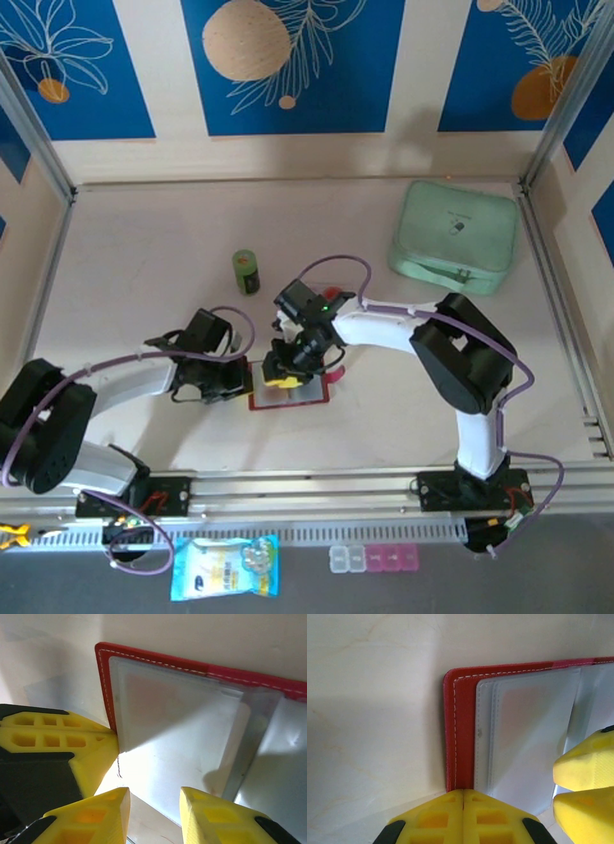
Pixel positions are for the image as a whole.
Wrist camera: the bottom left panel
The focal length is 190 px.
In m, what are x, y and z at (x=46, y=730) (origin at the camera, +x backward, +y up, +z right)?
(-0.102, -0.001, -0.058)

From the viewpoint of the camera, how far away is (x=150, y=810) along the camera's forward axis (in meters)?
0.15

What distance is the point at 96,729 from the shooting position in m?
0.12

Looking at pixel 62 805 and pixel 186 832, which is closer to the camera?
pixel 186 832

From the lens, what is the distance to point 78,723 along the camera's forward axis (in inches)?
4.77

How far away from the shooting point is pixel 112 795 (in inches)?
3.15

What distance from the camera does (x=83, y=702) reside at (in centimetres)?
13.7

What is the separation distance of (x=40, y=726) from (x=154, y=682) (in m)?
0.07

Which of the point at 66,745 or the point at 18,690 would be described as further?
the point at 18,690

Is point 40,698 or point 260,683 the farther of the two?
point 40,698

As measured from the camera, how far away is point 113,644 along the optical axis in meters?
0.09

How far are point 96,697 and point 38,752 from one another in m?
0.05

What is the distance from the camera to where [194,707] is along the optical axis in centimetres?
7.4

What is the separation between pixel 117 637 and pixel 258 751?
7.8 cm

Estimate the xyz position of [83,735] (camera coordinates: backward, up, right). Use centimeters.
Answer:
(-10.9, -0.4, -4.0)

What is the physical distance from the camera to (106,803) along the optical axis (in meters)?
0.07
